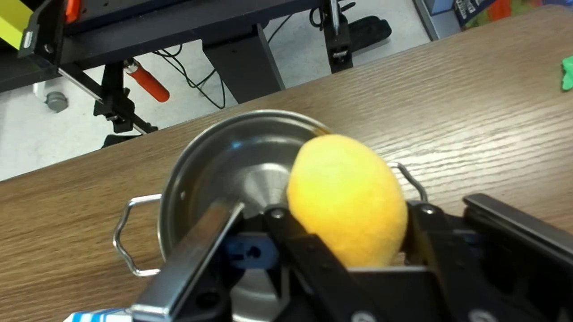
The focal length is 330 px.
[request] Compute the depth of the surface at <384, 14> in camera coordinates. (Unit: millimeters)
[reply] 1191 millimeters
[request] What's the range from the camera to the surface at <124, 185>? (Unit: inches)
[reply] 11.2 inches
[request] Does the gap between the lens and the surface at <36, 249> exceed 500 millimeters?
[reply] No
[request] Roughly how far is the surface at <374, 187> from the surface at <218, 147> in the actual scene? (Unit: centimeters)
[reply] 9.2 centimeters
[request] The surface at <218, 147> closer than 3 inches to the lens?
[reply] No
